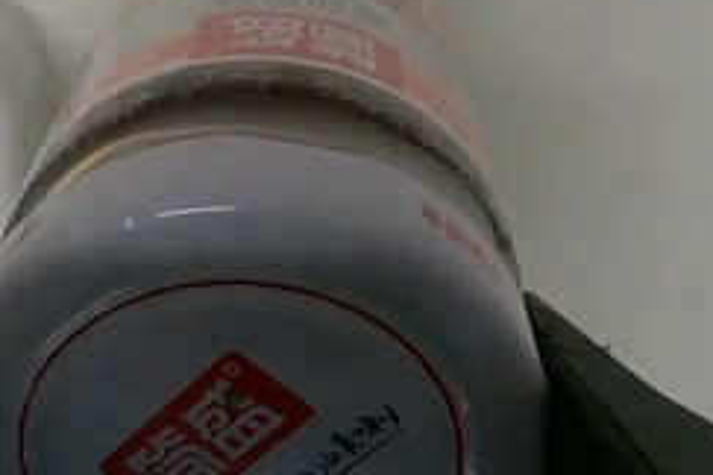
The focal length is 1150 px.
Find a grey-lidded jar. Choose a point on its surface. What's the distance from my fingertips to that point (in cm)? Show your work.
Where the fingertips would meet: pixel (257, 315), depth ≈ 14.9 cm
Grey-lidded jar: pixel (250, 388), depth ≈ 10.9 cm
Ahead = object depth − fingertip depth = 10.9 − 14.9 = -4.0 cm
Right of the fingertips ≈ 0.1 cm
Down from the fingertips ≈ 0.2 cm
Total distance = √(ahead² + right² + down²) = √((-4.0)² + 0.1² + 0.2²) = 4.0 cm
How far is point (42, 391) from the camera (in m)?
0.109
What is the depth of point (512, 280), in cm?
11.7
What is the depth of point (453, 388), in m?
0.109
